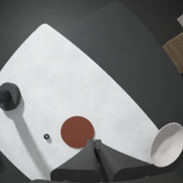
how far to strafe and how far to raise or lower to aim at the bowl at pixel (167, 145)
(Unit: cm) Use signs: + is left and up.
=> -28.6, -10.9
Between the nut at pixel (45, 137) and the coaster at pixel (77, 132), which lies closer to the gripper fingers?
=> coaster
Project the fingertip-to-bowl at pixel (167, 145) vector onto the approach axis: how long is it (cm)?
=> 22.0
